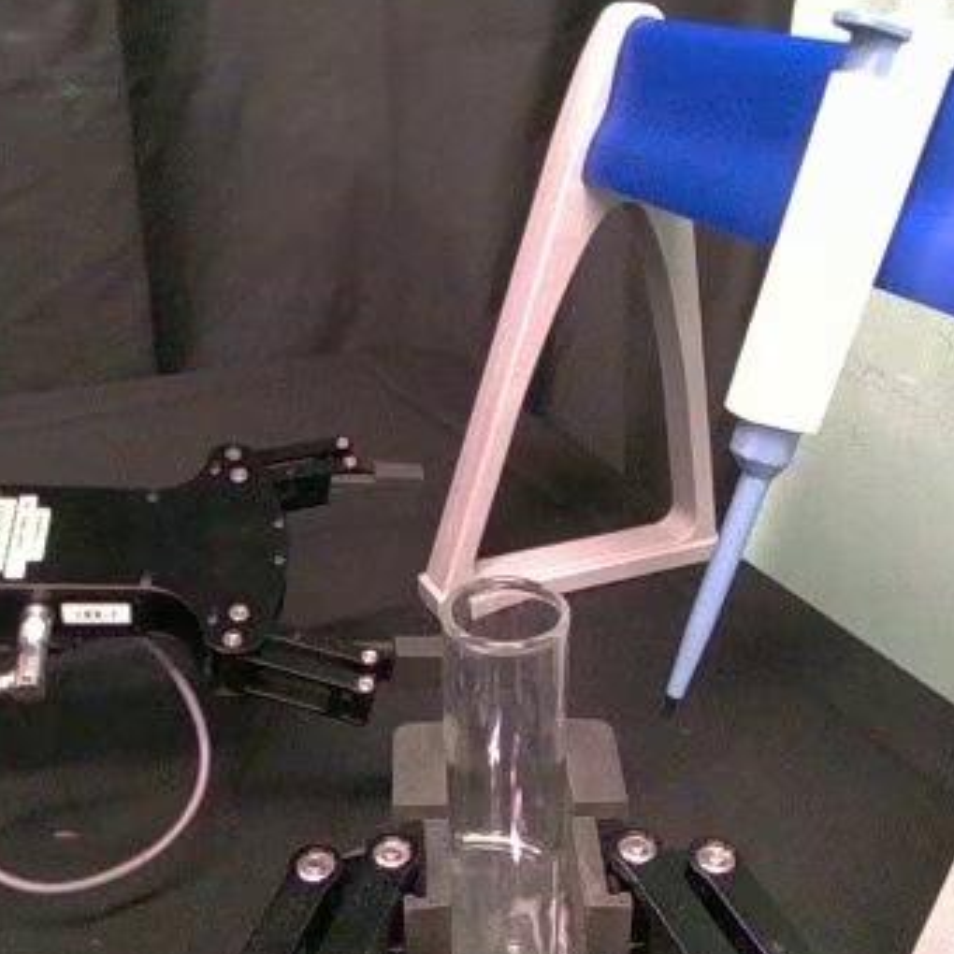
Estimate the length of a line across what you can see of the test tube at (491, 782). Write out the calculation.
Physical size ≈ 1.6 cm
Edges: (446, 784), (567, 779)
Size in the image = sqrt((567 - 446)^2 + (784 - 779)^2) = 121 px
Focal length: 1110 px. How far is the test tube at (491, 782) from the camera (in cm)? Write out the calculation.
Depth = focal length * physical size / size in the image = 1110 * 1.6 / 121 = 14.7 cm
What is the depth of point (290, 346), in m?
0.837
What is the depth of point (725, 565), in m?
0.352
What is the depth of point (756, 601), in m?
0.545
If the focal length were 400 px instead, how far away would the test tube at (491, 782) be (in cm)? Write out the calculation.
Depth = focal length * physical size / size in the image = 400 * 1.6 / 121 = 5.3 cm
